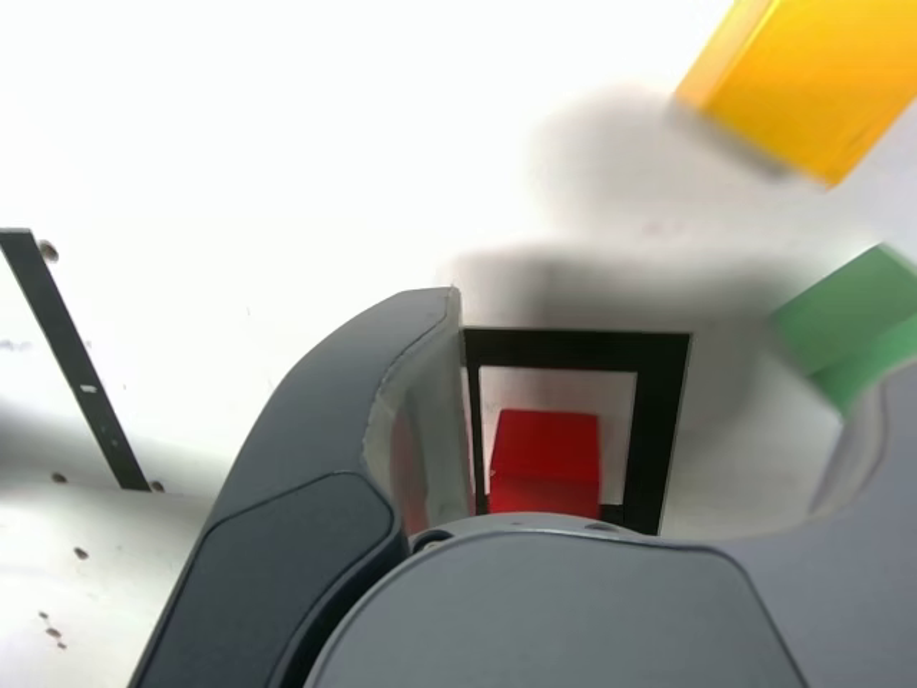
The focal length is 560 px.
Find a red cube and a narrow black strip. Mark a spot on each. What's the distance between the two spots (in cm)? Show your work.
Red cube: pixel (545, 460), depth ≈ 20.7 cm
Narrow black strip: pixel (65, 359), depth ≈ 26.8 cm
Difference across the image ≈ 22.5 cm
Depth difference = 26.8 − 20.7 = 6.1 cm
Distance = √(difference across the image² + depth difference²) = √(22.5² + 6.1²) = 23.3 cm
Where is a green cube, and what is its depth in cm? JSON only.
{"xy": [851, 328], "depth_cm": 16.2}
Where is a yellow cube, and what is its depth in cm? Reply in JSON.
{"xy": [804, 73], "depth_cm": 12.9}
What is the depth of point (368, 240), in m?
0.209
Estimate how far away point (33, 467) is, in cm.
31.6
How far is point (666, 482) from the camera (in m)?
0.239
